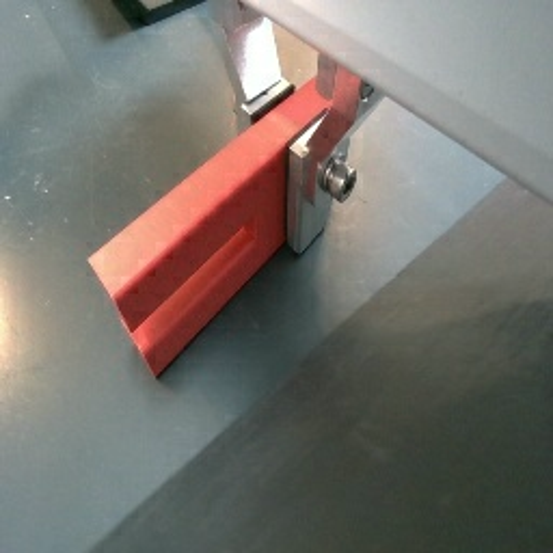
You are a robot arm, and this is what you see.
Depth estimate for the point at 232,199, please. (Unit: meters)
approximately 0.111 m

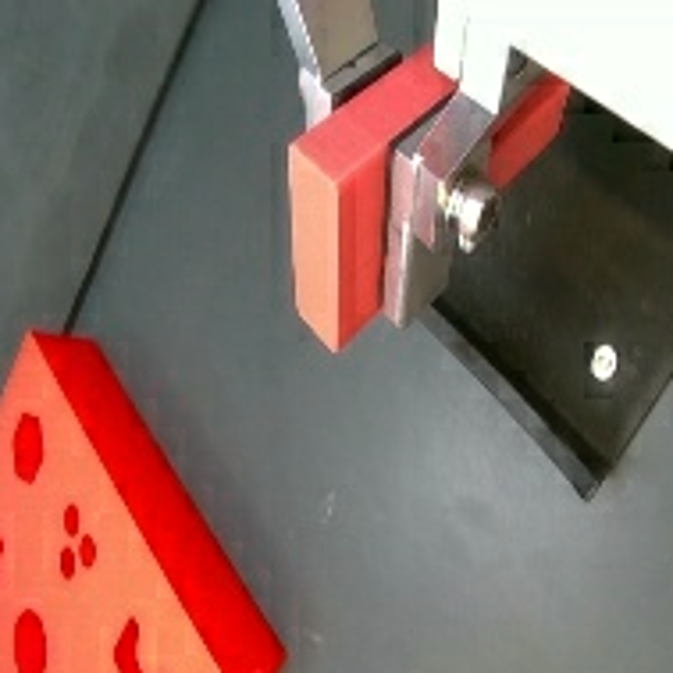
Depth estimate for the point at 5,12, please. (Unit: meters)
approximately 0.357 m

